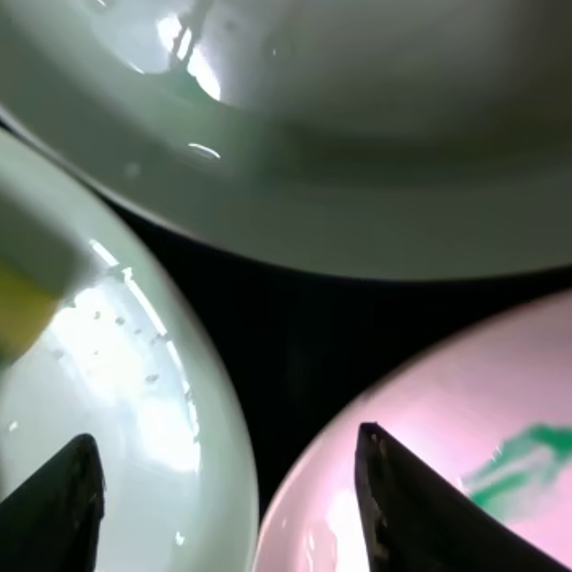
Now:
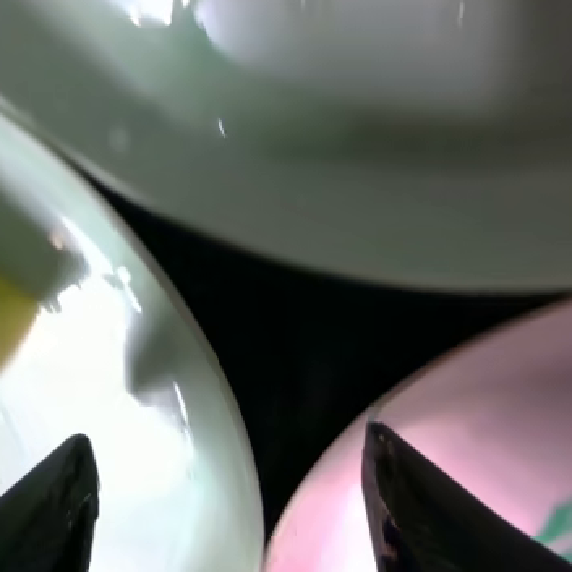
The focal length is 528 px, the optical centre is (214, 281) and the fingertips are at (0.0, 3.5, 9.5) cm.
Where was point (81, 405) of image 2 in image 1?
[98, 384]
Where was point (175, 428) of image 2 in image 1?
[184, 402]
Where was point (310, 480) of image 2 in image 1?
[303, 459]
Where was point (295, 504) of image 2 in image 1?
[289, 480]
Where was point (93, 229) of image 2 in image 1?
[103, 236]
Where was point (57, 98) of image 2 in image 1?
[79, 137]
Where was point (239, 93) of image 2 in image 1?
[230, 125]
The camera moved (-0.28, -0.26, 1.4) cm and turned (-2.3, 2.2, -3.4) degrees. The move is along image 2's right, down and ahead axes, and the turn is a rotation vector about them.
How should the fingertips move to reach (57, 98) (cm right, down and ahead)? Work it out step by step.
Same point in image 1: (79, 137)
Lens distortion: small, but the point shifts too little to triangulate reliably
Depth ~ 8.7 cm
Right of the camera = (x - centre x) * depth / focal length = (57 - 214) * 8.7 / 528 = -2.6 cm
Down from the camera = (y - centre y) * depth / focal length = (98 - 281) * 8.7 / 528 = -3.0 cm
Offset = (right, down, depth) - fingertips = (-2.6, -3.0, 8.7) - (0.0, 3.5, 9.5) = (-2.6, -6.5, -0.8) cm
Between the fingers? no
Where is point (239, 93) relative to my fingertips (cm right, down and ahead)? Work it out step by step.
Same point in image 1: (230, 125)
Lens distortion: small
Without the rotation = (230, 125) rotated by (2.3, -2.2, 3.4) degrees = (220, 102)
Disparity in x = 220 - 239 = -19 px
Pixels from centre = 220 - 214 = 6 px
Depth = (focal length * move right - pixels from centre * move ahead) / disparity = (528 * (-0.28) - 6 * 1.4) / (-19) = (-147.84 - 8.4) / (-19) = -156.24 / (-19) = 8.2 cm
Right of the camera = (x - centre x) * depth / focal length = (239 - 214) * 8.2 / 528 = 0.4 cm
Down from the camera = (y - centre y) * depth / focal length = (93 - 281) * 8.2 / 528 = -2.9 cm
Offset = (right, down, depth) - fingertips = (0.4, -2.9, 8.2) - (0.0, 3.5, 9.5) = (0.4, -6.4, -1.3) cm
Between the fingers? no
